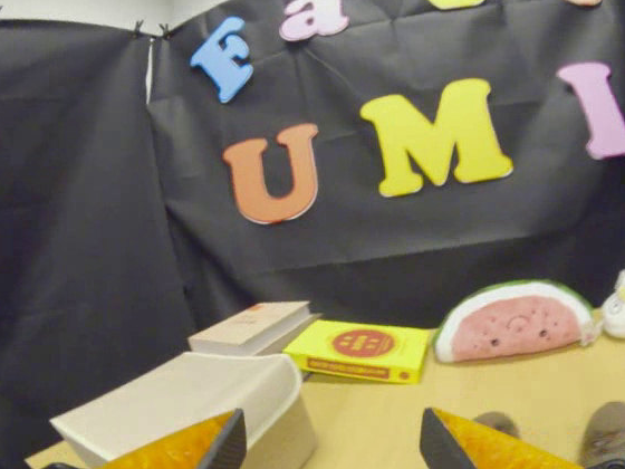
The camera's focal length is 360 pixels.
[request] Is the separation between point x=53, y=180 and the camera under 400 millimeters? Answer in JSON.
[reply] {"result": false}
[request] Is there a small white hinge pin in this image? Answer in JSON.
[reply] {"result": false}
[request] Please give distance of point x=542, y=37 from point x=130, y=109. Measure in millimeters. Answer in JSON.
[reply] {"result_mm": 1436}
